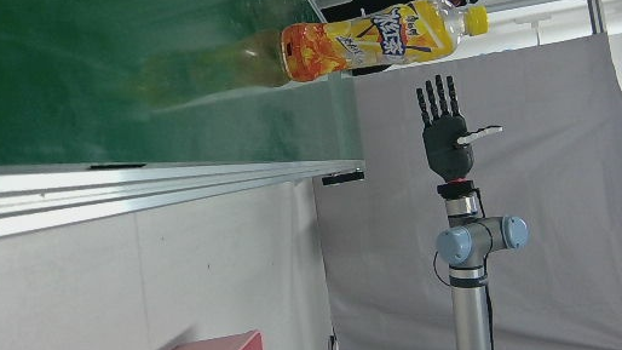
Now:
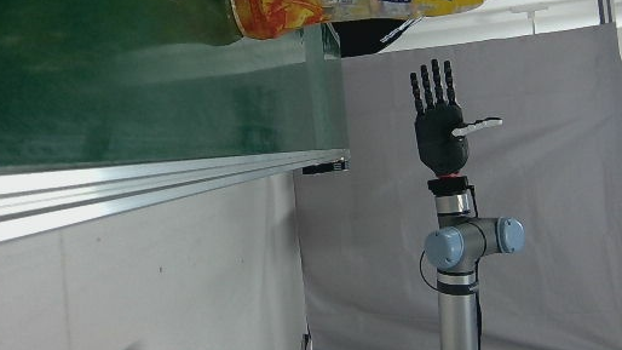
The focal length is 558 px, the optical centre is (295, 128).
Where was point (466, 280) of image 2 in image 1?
[475, 274]
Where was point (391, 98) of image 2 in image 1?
[401, 112]
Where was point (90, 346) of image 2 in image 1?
[161, 324]
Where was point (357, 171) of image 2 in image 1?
[373, 180]
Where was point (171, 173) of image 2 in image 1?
[246, 171]
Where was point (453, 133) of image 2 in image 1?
[458, 142]
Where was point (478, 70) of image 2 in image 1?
[481, 82]
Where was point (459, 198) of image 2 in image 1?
[466, 200]
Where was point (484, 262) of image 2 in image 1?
[493, 259]
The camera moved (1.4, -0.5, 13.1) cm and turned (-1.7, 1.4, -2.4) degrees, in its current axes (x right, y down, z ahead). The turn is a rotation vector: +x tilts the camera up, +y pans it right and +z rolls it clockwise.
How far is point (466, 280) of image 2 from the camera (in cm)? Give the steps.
Same point in image 1: (475, 274)
Lens distortion: small
Corrected for the turn = (475, 274) rotated by (1.7, -1.4, 2.4) degrees = (453, 262)
Disparity in y = 262 - 280 = -18 px
Pixels from centre = 262 - 128 = 134 px
Depth = (focal length * move down - pixels from centre * move ahead) / disparity = (558 * (-0.5) - 134 * 13.1) / (-18) = (-279 - 1755.4) / (-18) = -2034.4 / (-18) = 113.0 cm
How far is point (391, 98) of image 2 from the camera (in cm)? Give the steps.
Same point in image 1: (401, 112)
Lens distortion: small
Corrected for the turn = (401, 112) rotated by (1.7, -1.4, 2.4) degrees = (388, 100)
Disparity in x = 388 - 391 = -3 px, too small to triangulate
Estimated depth: about 162.0 cm
